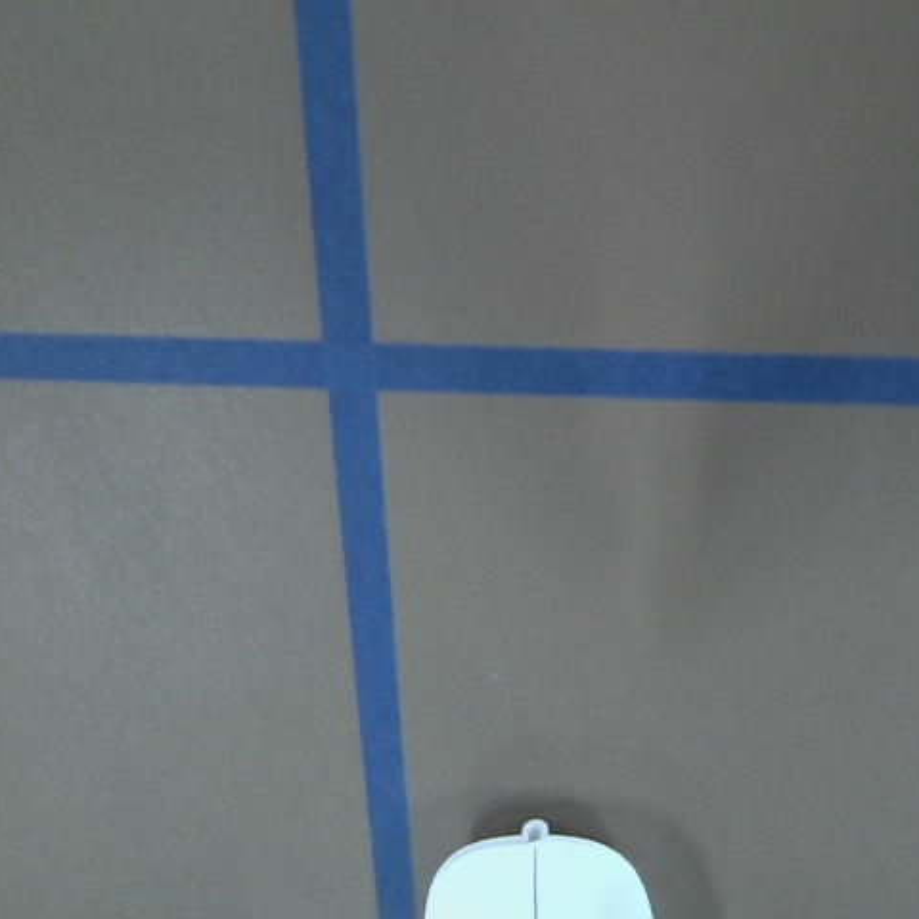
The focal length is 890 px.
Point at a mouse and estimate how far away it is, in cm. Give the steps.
Location: (538, 872)
Opposite edges: (439, 869), (634, 869)
Size in the image = 634 - 439 = 195 px
Real size ≈ 4.5 cm
Depth = focal length × real size / size in the image = 890 × 4.5 / 195 = 20.5 cm
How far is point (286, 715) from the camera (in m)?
0.212
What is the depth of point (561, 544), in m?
0.193
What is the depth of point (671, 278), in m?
0.171
